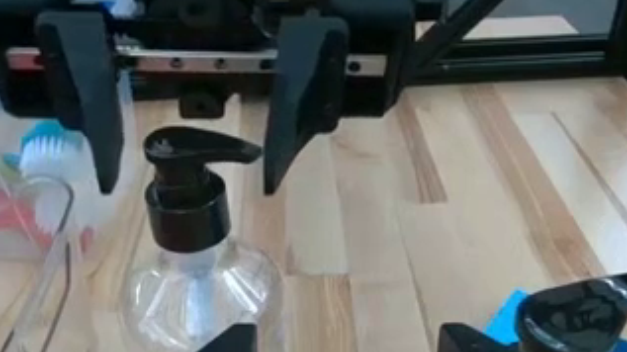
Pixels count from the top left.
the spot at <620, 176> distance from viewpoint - 52.3 cm
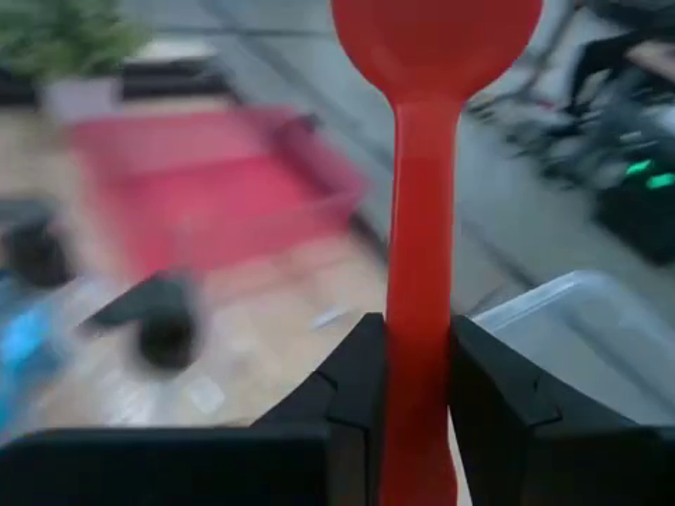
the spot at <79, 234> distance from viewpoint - 44.8 cm
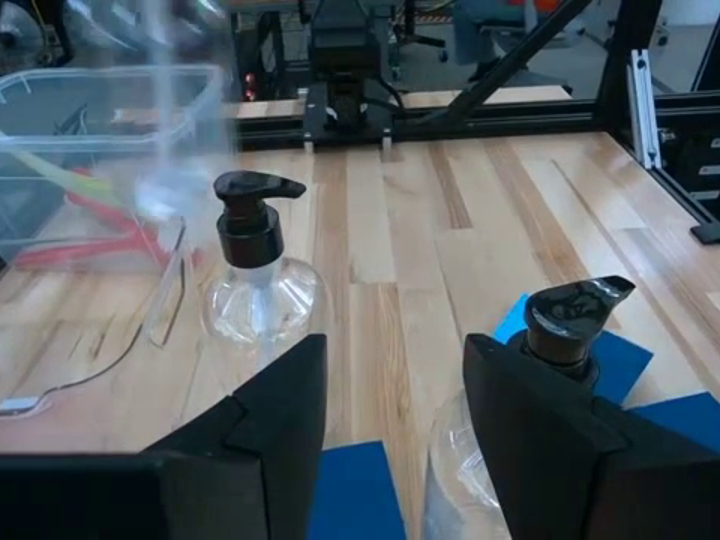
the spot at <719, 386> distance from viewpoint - 33.4 cm
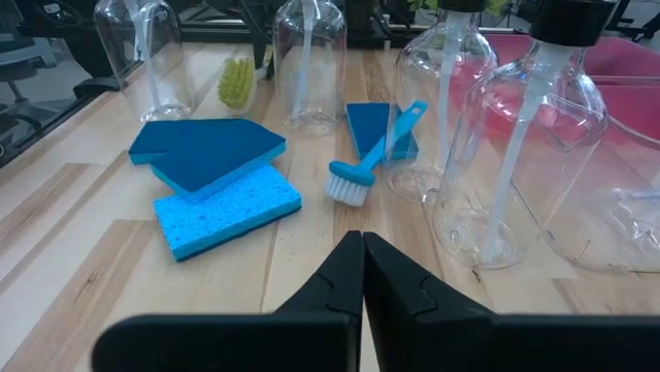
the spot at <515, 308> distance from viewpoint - 22.1 cm
